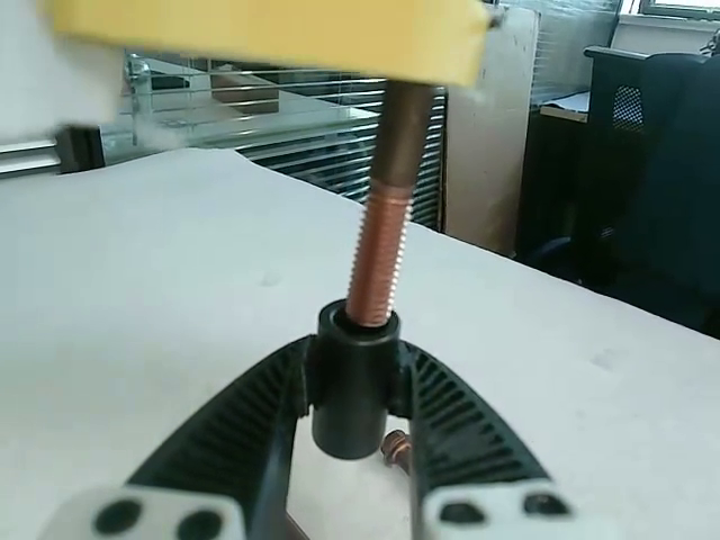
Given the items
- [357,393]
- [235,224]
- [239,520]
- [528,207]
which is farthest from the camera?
[528,207]

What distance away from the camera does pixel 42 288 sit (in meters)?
0.389

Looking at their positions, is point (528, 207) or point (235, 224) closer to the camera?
point (235, 224)

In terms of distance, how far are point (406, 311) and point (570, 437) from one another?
0.493 feet

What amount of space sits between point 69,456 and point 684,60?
0.638 metres

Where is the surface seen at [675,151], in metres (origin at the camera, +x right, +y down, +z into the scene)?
(0.328, -0.129, 0.551)

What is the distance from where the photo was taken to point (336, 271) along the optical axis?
1.498 feet

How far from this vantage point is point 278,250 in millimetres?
487

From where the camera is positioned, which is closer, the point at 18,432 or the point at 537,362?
the point at 18,432

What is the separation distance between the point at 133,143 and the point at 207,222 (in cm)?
39.3

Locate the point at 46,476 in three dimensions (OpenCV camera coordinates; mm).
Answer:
(-154, 97, 239)

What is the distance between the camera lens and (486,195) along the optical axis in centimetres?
158.2

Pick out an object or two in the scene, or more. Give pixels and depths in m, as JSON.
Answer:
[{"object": "black sleeve", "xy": [351, 388], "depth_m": 0.121}]

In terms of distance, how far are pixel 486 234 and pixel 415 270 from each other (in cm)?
123.9

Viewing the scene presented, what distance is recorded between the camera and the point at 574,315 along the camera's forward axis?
422 millimetres

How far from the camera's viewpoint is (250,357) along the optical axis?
0.337 metres

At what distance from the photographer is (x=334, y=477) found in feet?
0.828

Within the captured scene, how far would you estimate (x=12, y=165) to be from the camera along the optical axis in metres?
0.612
